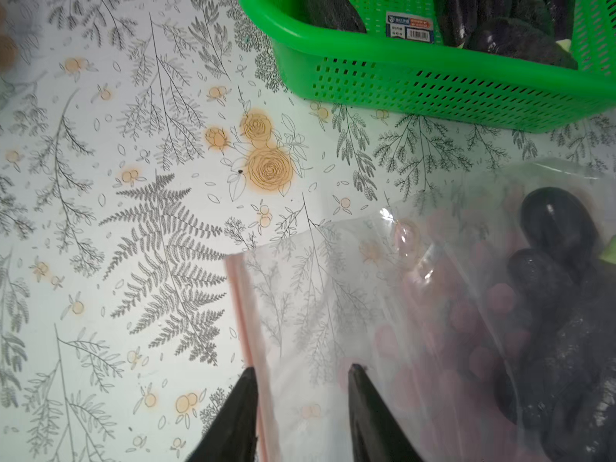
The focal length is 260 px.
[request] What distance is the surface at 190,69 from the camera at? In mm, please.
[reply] 253 millimeters
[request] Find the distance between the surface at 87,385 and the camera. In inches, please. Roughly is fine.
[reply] 8 inches
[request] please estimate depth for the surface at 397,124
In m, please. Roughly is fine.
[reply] 0.27 meters
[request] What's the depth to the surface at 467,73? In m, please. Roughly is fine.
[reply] 0.19 meters
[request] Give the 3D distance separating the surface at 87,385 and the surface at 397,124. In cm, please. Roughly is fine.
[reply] 35 centimeters
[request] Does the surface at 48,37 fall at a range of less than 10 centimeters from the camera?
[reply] No
